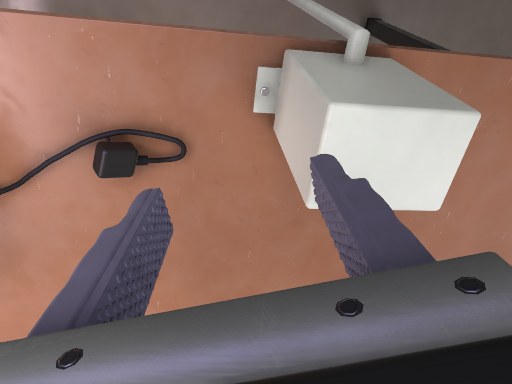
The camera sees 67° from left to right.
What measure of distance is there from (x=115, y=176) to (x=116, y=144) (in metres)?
0.034

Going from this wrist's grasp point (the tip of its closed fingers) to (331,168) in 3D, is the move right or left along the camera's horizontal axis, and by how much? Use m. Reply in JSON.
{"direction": "right", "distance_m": 0.039}

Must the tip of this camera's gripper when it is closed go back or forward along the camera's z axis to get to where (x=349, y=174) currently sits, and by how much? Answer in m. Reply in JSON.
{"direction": "forward", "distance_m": 0.113}

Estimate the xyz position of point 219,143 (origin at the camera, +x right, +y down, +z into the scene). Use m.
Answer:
(-0.042, -0.056, 0.445)

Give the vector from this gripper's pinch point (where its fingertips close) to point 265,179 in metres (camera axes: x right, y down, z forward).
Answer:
(0.020, -0.017, 0.294)

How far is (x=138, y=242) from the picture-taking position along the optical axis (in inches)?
5.57

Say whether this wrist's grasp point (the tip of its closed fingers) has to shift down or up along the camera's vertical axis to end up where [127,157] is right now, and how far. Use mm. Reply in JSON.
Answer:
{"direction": "up", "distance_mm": 37}

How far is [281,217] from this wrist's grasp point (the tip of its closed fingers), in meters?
0.335

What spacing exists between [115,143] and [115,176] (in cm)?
3.5

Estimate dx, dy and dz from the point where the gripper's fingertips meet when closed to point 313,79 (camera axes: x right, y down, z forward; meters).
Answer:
(0.054, -0.091, 0.124)

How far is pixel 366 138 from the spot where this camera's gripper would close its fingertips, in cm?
13.8

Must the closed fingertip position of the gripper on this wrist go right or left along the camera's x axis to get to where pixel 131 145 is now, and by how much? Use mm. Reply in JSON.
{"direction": "left", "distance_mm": 123}

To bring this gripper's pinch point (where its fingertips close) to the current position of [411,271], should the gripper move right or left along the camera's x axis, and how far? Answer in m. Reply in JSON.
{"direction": "right", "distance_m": 0.037}

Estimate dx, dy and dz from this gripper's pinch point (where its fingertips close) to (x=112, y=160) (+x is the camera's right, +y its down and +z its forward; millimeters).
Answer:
(-138, -33, 207)

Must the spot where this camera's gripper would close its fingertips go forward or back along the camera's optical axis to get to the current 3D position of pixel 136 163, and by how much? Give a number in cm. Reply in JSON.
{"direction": "forward", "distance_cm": 23.3}

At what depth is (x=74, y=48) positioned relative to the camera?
0.371 metres

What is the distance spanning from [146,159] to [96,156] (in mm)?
52

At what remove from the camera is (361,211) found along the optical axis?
11.9 cm

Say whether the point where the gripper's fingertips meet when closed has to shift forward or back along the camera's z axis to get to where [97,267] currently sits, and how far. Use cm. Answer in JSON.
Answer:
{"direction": "back", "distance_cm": 6.5}

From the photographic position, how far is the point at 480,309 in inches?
2.39
